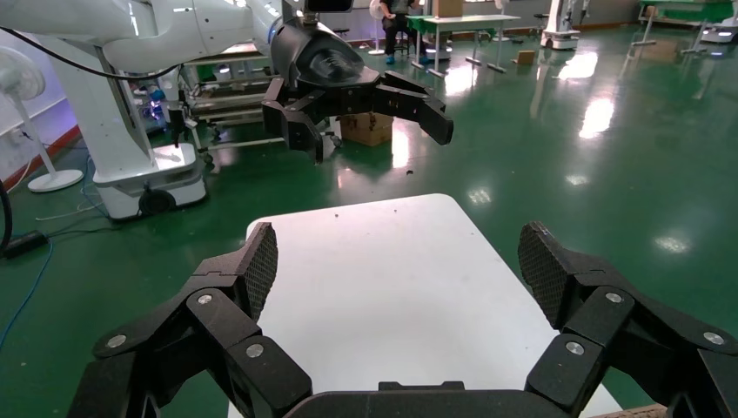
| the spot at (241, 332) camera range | 88 millimetres |
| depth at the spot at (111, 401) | 72 millimetres |
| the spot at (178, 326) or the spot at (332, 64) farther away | the spot at (332, 64) |
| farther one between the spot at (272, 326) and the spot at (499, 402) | the spot at (272, 326) |
